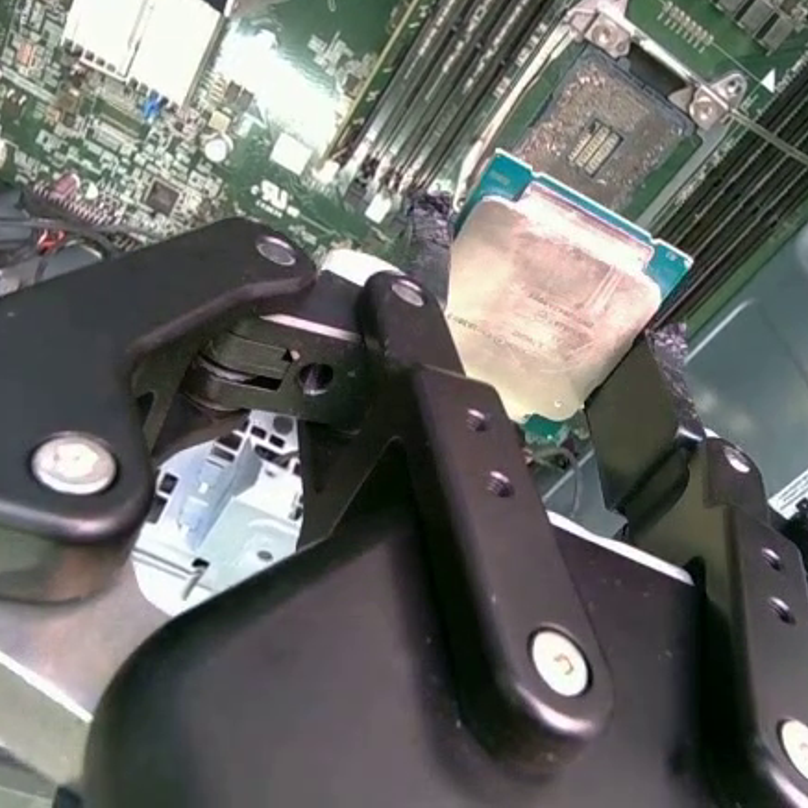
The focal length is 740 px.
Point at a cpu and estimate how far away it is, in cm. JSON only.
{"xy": [553, 302], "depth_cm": 14.3}
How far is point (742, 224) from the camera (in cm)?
29.4
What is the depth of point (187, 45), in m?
0.254
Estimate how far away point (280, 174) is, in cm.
28.9
